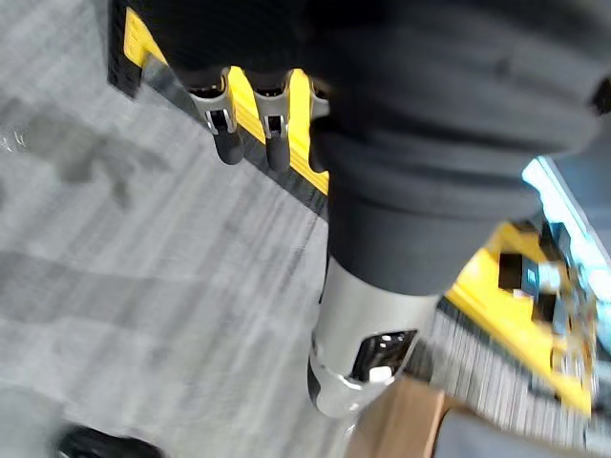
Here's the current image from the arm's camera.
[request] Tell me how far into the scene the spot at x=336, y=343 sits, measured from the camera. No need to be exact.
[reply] 4 inches
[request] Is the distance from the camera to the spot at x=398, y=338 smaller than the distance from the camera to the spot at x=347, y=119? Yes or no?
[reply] no
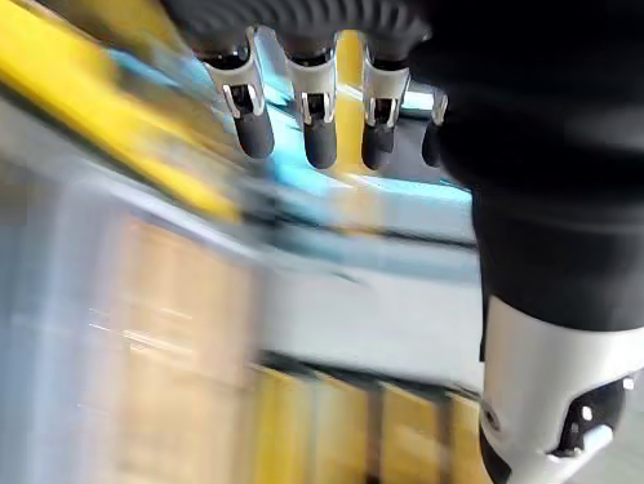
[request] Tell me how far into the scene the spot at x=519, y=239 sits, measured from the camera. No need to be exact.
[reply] 3 inches
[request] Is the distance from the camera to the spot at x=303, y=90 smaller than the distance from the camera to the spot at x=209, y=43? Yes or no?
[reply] no
